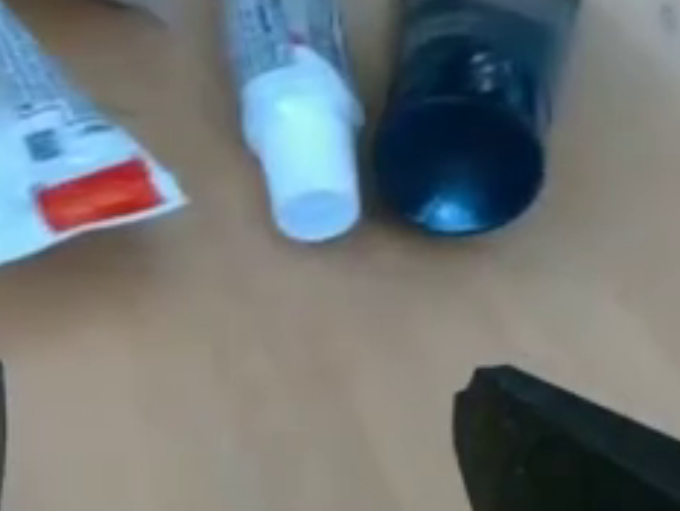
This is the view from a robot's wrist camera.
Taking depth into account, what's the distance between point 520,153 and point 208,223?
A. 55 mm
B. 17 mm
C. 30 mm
A

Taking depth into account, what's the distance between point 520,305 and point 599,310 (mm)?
14 mm

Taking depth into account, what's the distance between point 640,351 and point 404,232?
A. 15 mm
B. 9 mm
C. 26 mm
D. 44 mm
D

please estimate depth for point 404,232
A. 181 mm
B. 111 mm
A

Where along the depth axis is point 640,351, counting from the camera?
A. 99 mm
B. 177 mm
B

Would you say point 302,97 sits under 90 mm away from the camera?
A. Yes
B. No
B

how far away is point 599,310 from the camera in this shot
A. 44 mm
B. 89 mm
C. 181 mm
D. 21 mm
C

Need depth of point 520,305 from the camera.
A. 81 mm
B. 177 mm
B

